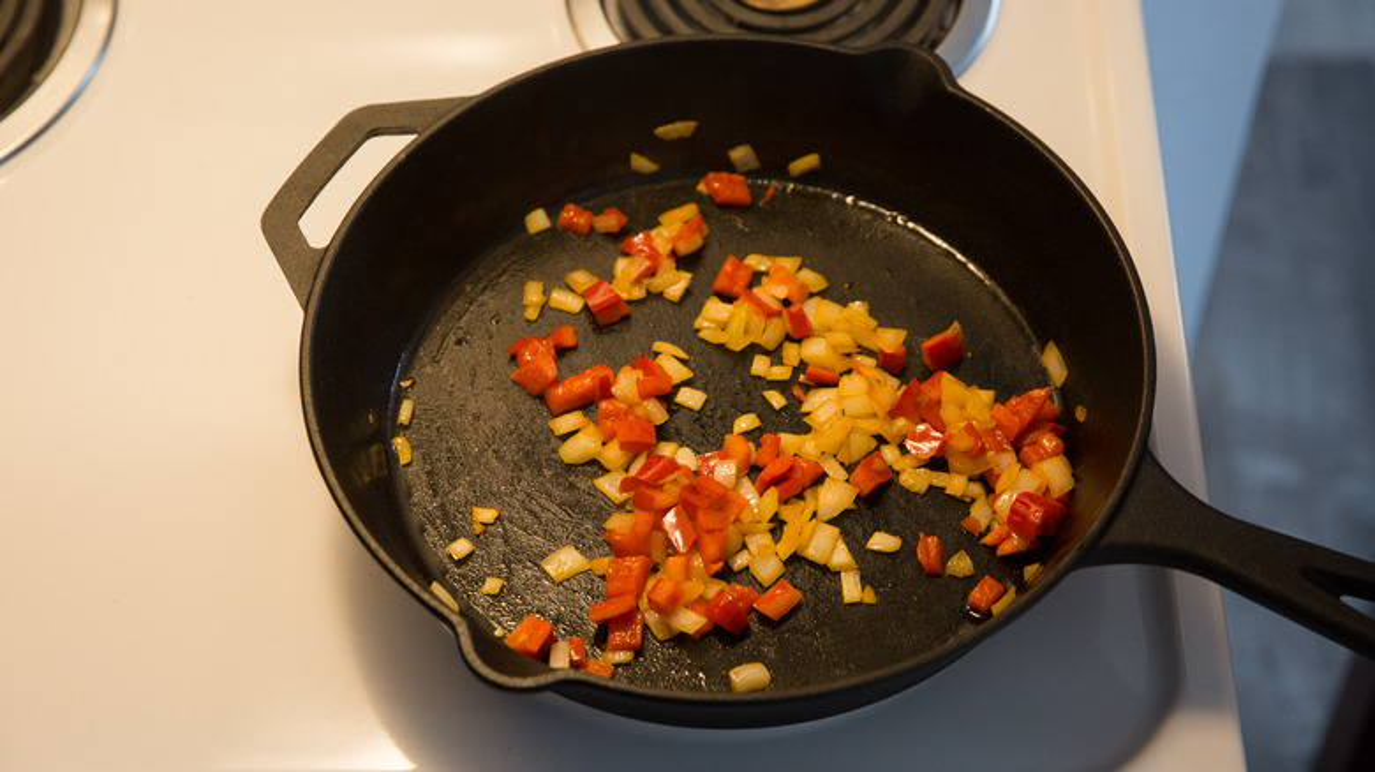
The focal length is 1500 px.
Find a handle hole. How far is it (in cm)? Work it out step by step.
Location: (348, 187)
Endpoints: (305, 238), (393, 134)
Apparent span = √((393 − 305)² + (238 − 134)²) = 136 px
True span ≈ 4.8 cm
Depth = focal length × true span / apparent span = 1500 × 4.8 / 136 = 52.9 cm
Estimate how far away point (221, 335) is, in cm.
50.4
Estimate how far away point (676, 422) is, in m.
0.509
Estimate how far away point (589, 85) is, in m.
0.528
